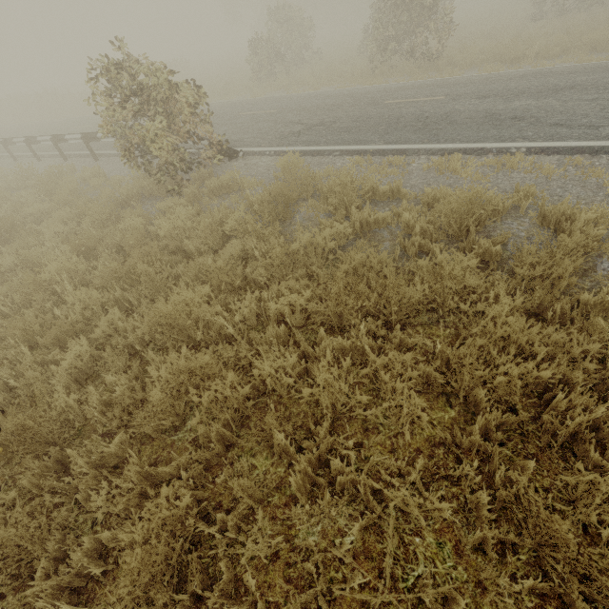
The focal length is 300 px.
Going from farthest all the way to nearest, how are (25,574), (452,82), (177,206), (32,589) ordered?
(452,82) → (177,206) → (25,574) → (32,589)

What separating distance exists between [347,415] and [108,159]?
42.7 ft

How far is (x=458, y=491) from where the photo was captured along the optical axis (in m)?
2.39

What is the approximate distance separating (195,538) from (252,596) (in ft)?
2.03

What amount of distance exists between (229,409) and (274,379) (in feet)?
1.66

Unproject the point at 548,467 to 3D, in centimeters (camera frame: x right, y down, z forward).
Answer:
(193, 129, 240)

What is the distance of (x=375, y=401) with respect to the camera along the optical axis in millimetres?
3035

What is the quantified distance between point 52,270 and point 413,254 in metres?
5.65

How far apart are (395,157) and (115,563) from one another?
7463 millimetres

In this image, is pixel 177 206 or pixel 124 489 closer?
pixel 124 489

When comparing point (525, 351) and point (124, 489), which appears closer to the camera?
point (124, 489)

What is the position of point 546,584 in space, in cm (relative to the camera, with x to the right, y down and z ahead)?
(145, 168, 183)

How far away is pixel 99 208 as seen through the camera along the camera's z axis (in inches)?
282

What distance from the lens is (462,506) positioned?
2312mm

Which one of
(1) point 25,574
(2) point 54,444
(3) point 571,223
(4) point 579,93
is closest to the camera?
(1) point 25,574

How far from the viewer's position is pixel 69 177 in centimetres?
871

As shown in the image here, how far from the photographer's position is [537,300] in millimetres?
3414

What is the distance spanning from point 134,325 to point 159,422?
5.29ft

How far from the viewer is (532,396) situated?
2.82m

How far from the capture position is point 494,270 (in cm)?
396

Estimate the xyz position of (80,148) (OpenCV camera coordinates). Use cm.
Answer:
(-941, -653, 1279)

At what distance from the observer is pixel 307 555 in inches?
88.7

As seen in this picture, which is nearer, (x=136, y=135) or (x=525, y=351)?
(x=525, y=351)
